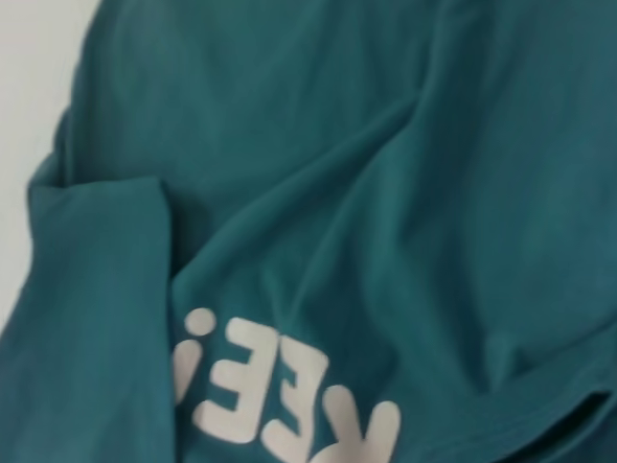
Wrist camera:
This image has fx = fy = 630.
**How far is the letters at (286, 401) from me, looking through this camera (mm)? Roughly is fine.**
278

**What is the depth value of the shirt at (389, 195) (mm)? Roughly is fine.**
268

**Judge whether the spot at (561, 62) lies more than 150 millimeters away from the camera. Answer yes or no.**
yes

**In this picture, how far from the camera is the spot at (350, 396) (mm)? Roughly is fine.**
255

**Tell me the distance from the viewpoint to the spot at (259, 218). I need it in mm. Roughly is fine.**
302

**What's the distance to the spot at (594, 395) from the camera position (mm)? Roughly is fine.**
209

